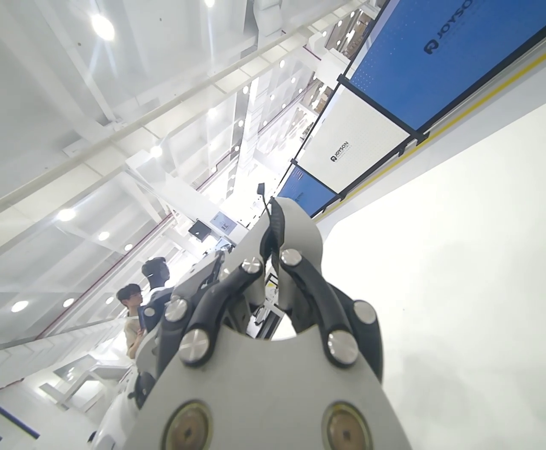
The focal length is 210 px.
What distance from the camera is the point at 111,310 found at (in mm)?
7523

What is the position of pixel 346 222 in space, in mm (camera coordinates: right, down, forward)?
(229, 21, 627)

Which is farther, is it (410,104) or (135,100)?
(135,100)

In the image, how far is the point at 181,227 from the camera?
8002 millimetres

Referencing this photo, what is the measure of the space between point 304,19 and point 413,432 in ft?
41.424

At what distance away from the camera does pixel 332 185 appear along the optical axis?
124.57 inches

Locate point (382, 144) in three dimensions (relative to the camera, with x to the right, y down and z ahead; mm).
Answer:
(1299, -873, 2341)

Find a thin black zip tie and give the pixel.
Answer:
[265,200]

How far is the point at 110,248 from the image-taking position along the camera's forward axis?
6720 millimetres

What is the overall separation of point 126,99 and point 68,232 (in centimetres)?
417.5

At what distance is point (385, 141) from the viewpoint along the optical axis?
2.304 metres

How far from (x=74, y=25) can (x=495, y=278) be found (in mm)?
7142

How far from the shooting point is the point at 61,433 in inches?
163.44

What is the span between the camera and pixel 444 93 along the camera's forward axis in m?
1.780

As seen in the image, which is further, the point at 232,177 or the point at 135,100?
the point at 232,177

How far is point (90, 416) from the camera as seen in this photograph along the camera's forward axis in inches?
192.43

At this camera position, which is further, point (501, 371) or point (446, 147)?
point (446, 147)

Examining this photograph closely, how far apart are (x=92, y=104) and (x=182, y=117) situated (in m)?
2.185
